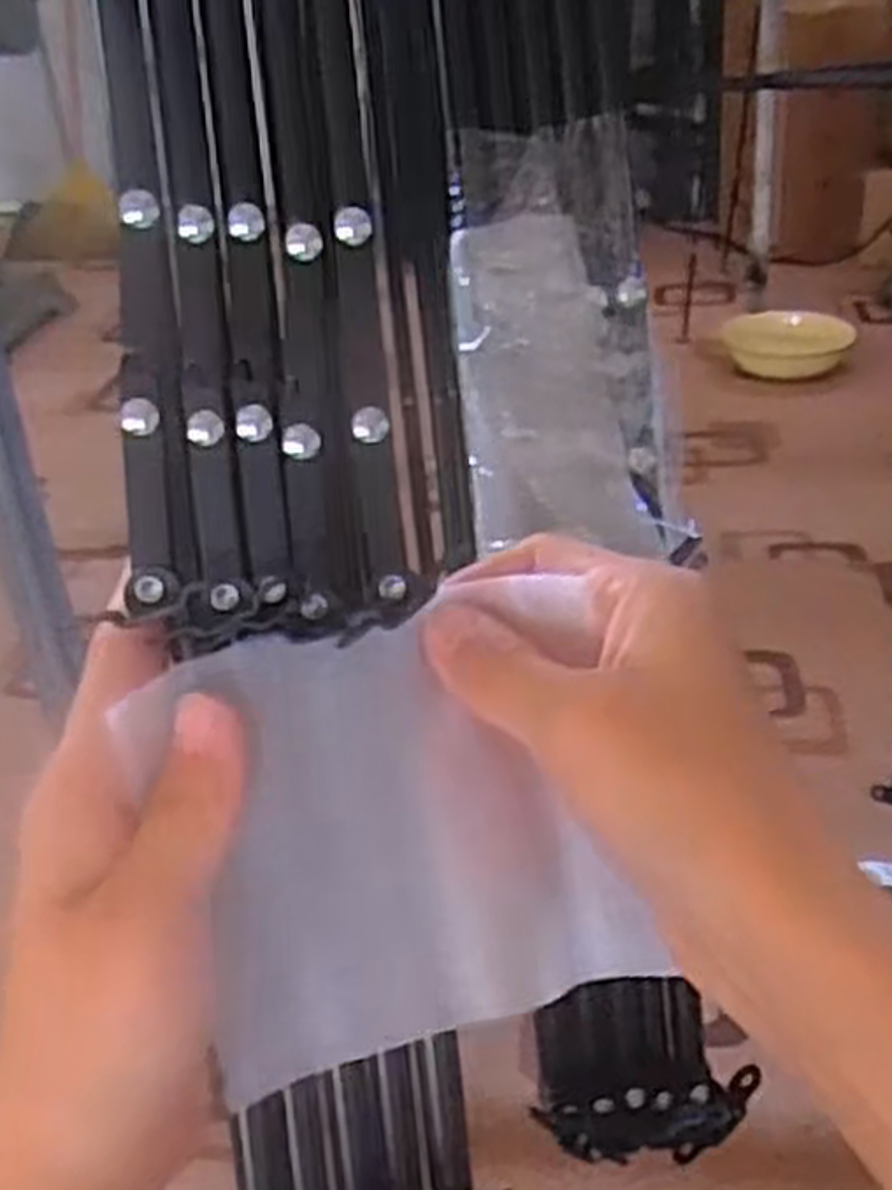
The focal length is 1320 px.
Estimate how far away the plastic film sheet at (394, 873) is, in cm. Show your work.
Opposite edges: (116, 748), (592, 604)
Physical size ~ 11.2 cm
Size in pixels = sqrt((592 - 116)**2 + (748 - 604)**2) = 497 px
Depth = focal length * physical size / size in pixels = 1320 * 11.2 / 497 = 29.7 cm
